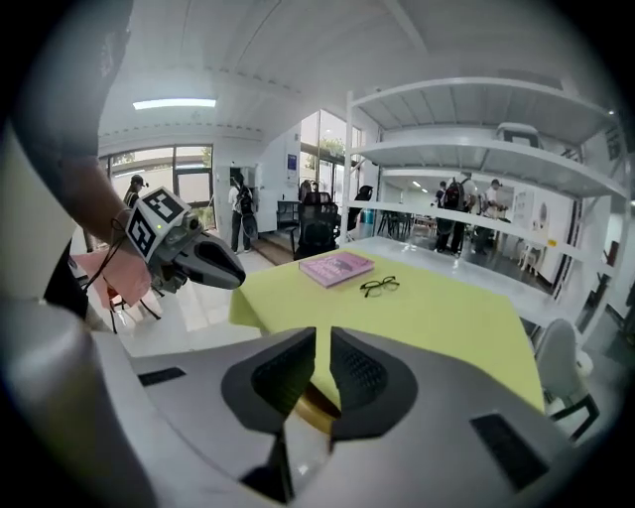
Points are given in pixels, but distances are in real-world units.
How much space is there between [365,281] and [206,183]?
4393 mm

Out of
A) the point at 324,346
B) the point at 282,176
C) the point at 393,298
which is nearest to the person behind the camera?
the point at 324,346

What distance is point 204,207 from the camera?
127.16 inches

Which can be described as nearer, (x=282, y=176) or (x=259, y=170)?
(x=259, y=170)

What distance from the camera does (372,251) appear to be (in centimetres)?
113.2

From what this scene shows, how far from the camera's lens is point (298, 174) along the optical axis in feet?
13.860

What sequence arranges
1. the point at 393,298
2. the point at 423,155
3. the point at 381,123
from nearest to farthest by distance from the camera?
the point at 393,298 → the point at 423,155 → the point at 381,123

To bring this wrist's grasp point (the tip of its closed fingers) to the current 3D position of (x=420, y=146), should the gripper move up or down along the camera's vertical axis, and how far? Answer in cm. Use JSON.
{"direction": "up", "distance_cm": 68.9}

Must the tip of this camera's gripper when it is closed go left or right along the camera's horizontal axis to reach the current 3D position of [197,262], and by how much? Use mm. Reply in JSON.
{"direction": "left", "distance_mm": 168}

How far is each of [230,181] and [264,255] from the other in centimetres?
185.2

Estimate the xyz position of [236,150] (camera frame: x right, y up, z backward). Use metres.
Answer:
(-2.071, 2.583, -3.013)

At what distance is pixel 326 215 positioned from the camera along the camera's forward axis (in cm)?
183.8

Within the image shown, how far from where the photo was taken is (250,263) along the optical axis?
2530 millimetres

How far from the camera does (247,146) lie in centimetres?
312.7

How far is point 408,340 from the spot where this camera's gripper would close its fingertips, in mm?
254

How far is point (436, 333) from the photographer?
9.82 inches

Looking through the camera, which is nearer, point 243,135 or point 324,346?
point 324,346

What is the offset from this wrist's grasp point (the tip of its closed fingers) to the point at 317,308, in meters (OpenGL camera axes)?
(0.000, -0.075, -0.237)

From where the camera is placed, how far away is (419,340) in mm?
241

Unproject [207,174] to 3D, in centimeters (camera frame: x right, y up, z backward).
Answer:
(-281.8, 201.4, -299.6)

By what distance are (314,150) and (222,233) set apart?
397.2 cm

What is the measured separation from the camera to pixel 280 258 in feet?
8.199

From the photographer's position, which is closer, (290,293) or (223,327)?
(290,293)

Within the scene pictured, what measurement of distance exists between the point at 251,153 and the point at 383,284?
14.296ft

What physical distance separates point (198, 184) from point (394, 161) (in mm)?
4202

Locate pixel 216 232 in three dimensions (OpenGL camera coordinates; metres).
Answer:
(-2.518, 0.526, -3.228)

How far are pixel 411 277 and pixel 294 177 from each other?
4.544 meters
